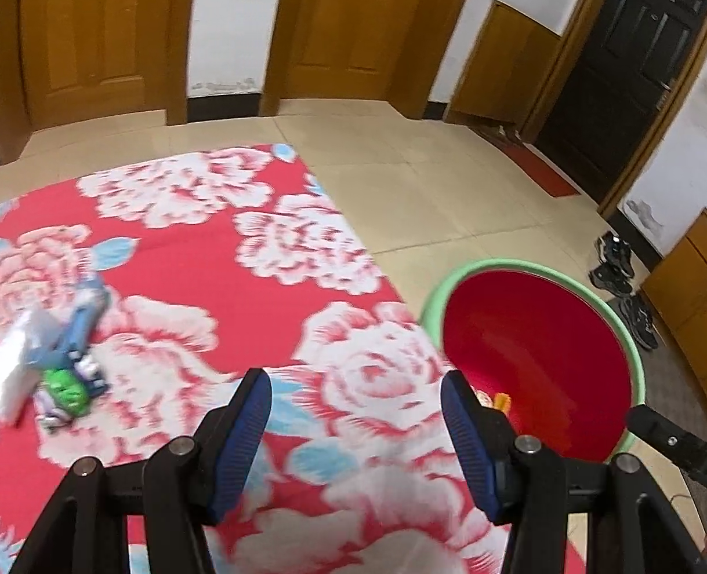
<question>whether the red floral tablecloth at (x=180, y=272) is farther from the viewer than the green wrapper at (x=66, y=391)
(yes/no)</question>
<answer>Yes</answer>
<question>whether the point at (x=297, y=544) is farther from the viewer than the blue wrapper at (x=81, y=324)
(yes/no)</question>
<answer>No</answer>
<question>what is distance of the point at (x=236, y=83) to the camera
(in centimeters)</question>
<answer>About 135.6 cm</answer>
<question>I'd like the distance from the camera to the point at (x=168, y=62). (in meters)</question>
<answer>About 1.121 m</answer>
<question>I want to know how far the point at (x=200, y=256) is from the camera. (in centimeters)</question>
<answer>About 22.9 cm</answer>
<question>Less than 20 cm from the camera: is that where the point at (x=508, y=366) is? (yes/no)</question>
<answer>No</answer>
